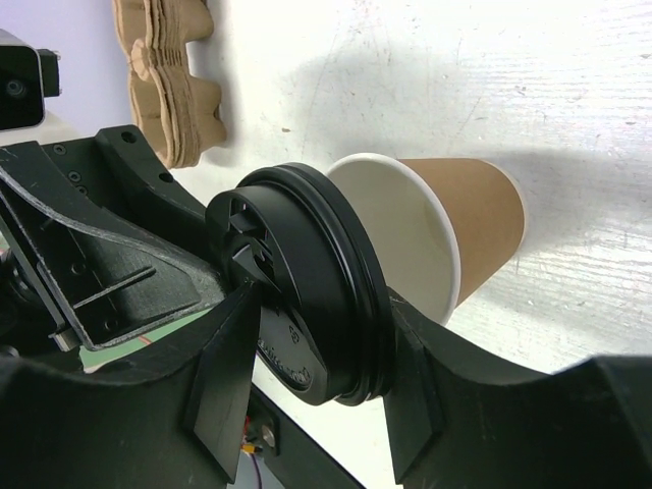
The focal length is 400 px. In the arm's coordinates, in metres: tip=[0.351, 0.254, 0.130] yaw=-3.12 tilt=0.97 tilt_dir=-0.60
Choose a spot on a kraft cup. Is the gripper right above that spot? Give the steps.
Kraft cup: pixel (442, 219)
Going straight down, the gripper lands at: (316, 293)
Gap right in the picture ≈ 0.026 m
Gap up in the picture ≈ 0.027 m
Picture right, in the arm's axes = (cos(yaw), sin(yaw)) = (cos(-3.12), sin(-3.12)) = (-1.000, -0.022)
Picture up, in the arm's axes = (-sin(yaw), cos(yaw)) = (0.022, -1.000)
Move = gap right × picture right + gap up × picture up = 0.026 × (-1.000, -0.022) + 0.027 × (0.022, -1.000) = (-0.025, -0.028) m
Target = tip + move = (0.351, 0.254) + (-0.025, -0.028) = (0.326, 0.226) m
Distance to move = √((-0.025)² + (-0.028)²) = 0.038 m
Lined up (within 0.02 m)? 0.038 ≥ 0.02, so no
